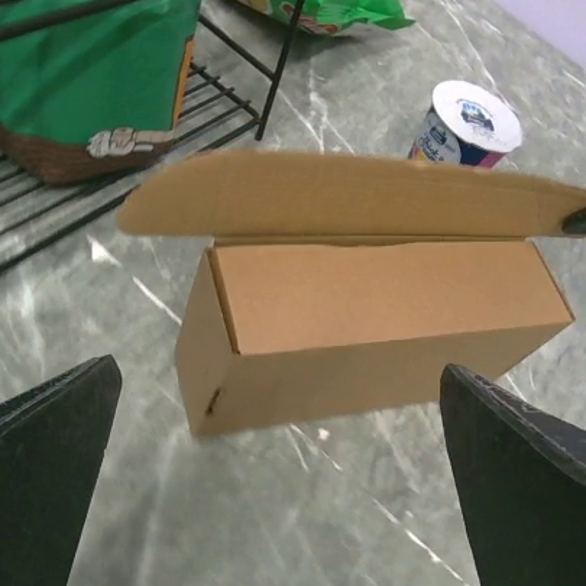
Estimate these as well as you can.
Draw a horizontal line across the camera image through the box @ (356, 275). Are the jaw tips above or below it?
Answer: below
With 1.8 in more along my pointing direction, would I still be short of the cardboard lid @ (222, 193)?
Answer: yes
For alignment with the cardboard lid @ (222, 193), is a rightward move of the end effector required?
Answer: no
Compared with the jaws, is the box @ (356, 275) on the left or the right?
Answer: right
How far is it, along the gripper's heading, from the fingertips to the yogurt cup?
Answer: 10 in
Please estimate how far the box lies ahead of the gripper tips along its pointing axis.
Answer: 3 in
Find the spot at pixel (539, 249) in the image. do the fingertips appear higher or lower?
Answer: lower
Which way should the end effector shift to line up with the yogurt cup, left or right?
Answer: right
